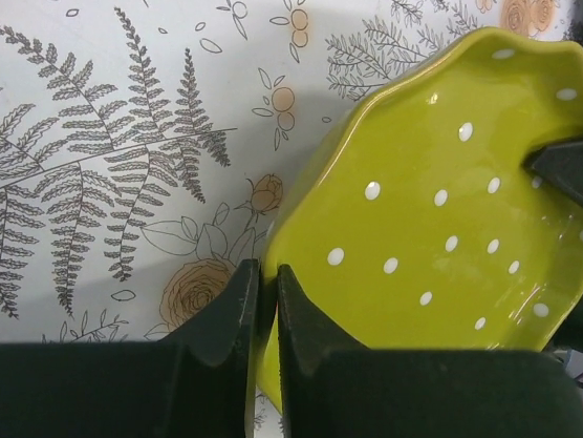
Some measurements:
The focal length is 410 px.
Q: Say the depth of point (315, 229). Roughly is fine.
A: around 151 mm
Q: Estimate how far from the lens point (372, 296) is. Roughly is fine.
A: around 176 mm
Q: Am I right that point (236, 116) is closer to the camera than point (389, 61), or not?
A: yes
